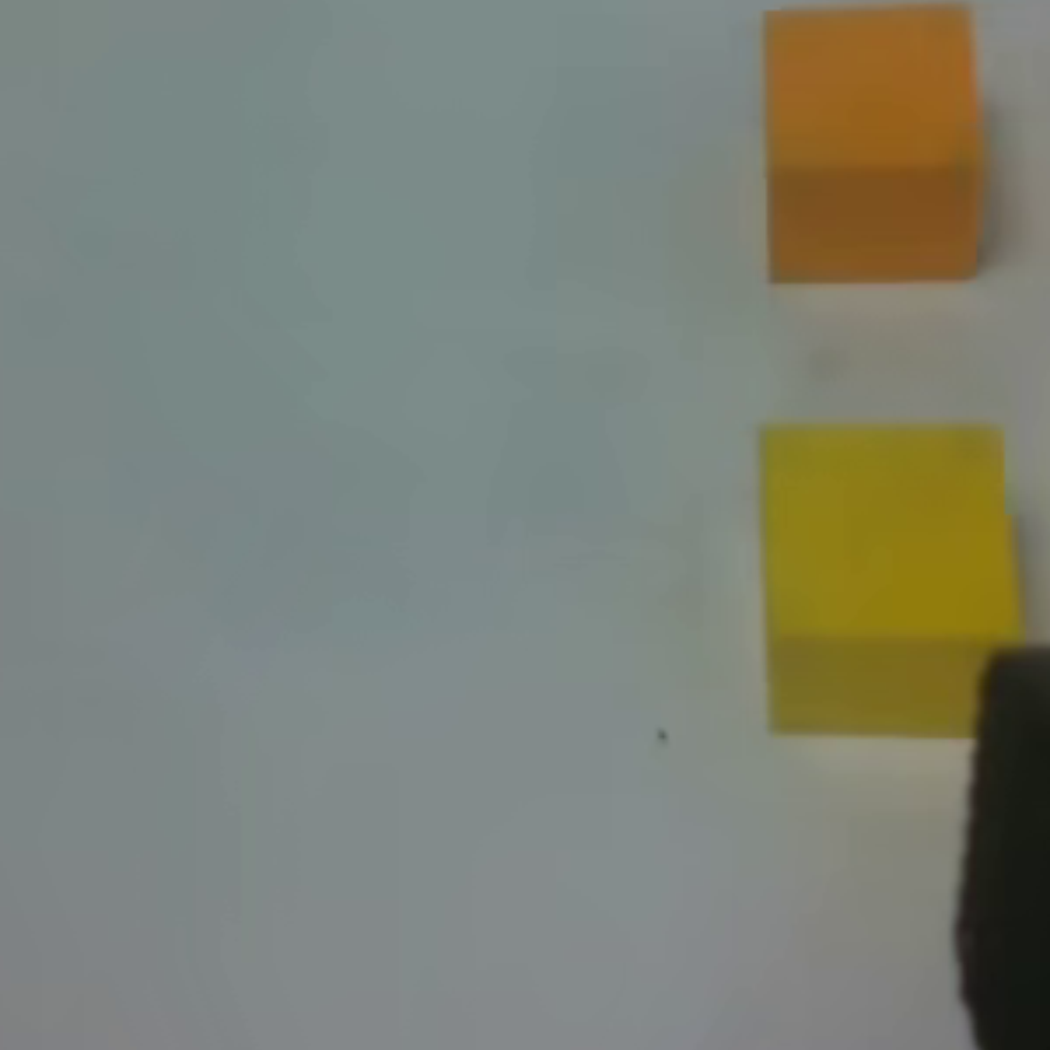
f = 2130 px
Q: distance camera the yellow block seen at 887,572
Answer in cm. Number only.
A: 35.3
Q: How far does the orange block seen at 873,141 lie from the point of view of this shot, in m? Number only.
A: 0.408
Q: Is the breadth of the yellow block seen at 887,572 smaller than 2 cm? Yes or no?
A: no
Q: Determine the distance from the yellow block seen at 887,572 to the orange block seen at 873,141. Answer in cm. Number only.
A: 9.3
